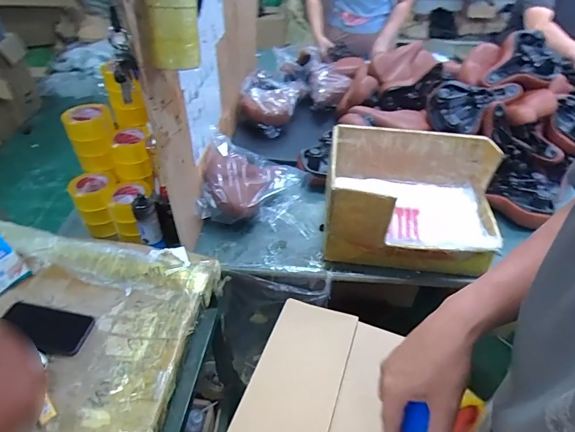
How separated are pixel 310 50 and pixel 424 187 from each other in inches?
27.91

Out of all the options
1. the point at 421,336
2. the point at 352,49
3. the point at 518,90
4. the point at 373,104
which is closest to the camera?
the point at 421,336

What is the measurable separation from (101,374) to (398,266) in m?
0.671

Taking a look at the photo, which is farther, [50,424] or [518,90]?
[518,90]

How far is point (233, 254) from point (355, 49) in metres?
1.402

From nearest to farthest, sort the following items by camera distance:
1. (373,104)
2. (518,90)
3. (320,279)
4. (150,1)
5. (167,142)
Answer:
(150,1)
(167,142)
(320,279)
(518,90)
(373,104)

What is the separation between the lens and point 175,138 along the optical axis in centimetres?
78.9

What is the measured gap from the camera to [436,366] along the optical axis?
1.248 feet

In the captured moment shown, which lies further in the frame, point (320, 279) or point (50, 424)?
point (320, 279)

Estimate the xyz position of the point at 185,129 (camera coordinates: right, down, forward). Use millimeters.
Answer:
(-229, -194, 853)

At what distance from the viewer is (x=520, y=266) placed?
397 mm

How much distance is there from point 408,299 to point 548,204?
2.540ft

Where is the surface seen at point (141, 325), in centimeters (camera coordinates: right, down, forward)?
(-27.8, 20.9, 72.0)

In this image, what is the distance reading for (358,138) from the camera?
1009mm

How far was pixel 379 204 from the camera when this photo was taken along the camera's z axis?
2.662 feet

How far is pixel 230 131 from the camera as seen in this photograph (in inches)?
49.88

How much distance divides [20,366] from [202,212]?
48.7 cm

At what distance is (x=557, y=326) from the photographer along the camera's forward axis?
0.966 ft

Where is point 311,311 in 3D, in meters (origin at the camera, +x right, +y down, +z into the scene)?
(0.048, 0.188, 0.741)

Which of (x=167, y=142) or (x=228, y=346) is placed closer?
(x=167, y=142)

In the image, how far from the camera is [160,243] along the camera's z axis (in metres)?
0.927

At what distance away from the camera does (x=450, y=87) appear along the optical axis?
43.04 inches

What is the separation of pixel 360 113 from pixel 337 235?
1.584ft
